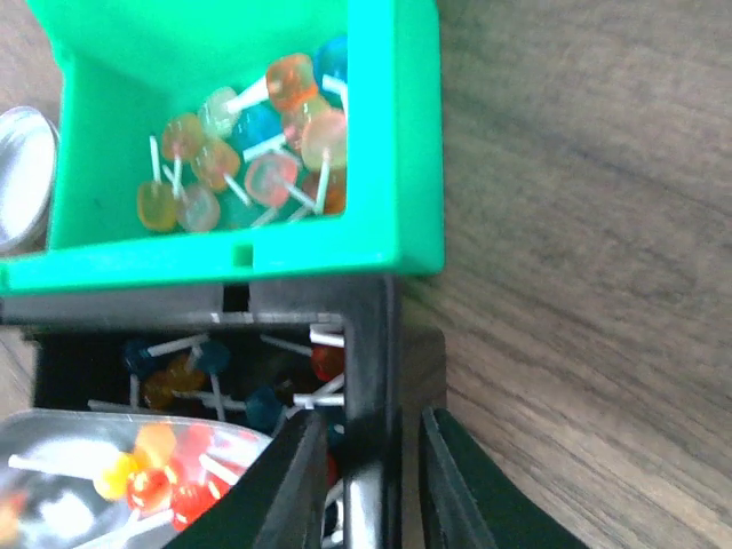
Query: I'd like the distance from the camera to the surface at 109,525. In cm, please. Tell me briefly.
Result: Approximately 13.6 centimetres.
Query: Looking at this photo, what's the depth of the surface at 431,124? In cm, please. Tell me briefly.
Result: Estimated at 15.1 centimetres.
Query: Does the camera see the surface at 127,26 at a greater distance than the surface at 360,357?
Result: Yes
